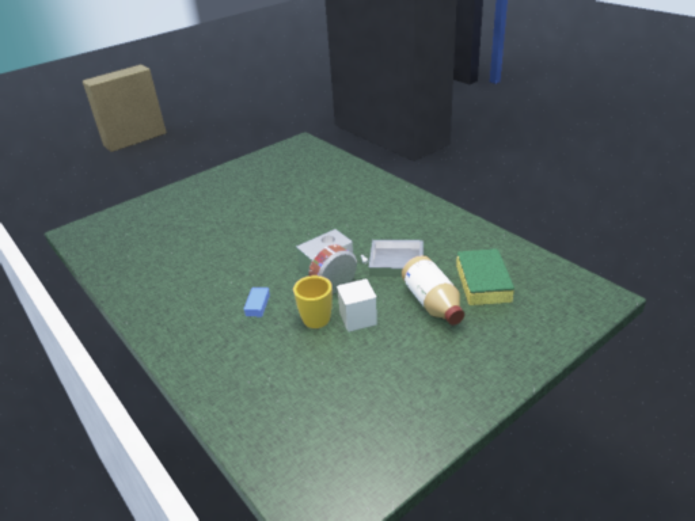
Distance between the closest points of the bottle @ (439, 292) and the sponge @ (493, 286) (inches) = 0.9
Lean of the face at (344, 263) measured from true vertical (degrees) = 0
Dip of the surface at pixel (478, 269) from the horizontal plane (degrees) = 0
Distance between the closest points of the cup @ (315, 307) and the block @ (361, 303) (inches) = 0.4
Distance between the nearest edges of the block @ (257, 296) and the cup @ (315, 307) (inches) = 2.7
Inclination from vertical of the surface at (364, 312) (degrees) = 0
